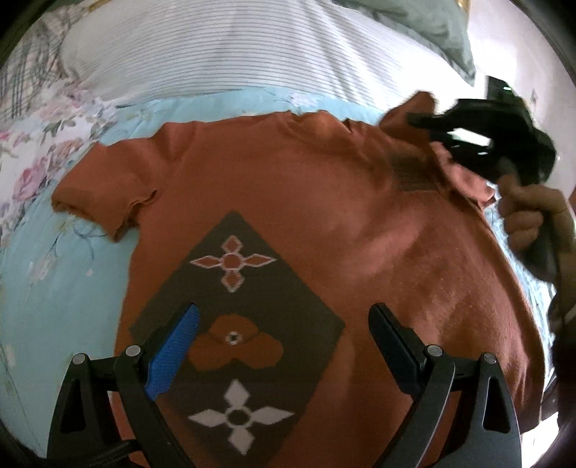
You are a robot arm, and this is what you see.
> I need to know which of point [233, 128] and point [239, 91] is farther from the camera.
point [239, 91]
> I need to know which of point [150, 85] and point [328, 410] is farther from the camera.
point [150, 85]
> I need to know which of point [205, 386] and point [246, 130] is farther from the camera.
point [246, 130]
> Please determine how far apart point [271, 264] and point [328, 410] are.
13.0 cm
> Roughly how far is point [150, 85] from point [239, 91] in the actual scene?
21.4 cm
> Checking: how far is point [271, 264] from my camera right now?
19.4 cm
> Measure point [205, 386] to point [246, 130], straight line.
33.5 cm
